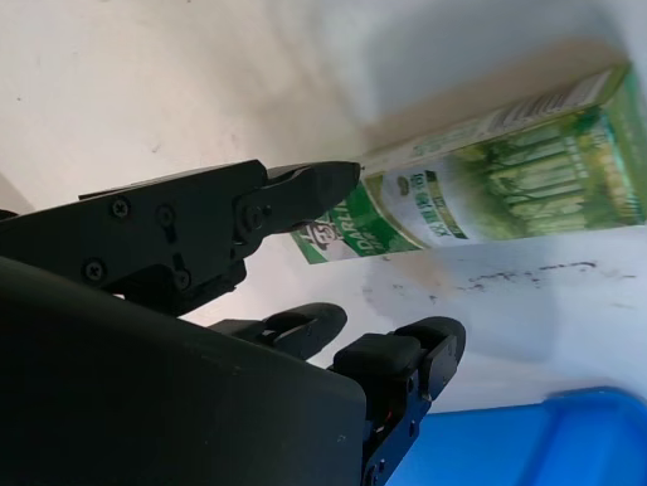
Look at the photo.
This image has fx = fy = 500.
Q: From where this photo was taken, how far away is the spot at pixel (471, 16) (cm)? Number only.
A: 15.7
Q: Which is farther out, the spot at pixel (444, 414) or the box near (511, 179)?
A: spot at pixel (444, 414)
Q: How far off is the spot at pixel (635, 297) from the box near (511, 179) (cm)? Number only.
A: 8.8
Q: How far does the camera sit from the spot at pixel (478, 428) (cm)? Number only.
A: 27.7
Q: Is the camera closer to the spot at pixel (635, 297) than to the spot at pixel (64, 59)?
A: yep
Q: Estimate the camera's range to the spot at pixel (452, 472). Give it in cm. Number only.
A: 25.6
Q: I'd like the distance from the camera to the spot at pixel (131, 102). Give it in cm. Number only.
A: 30.9
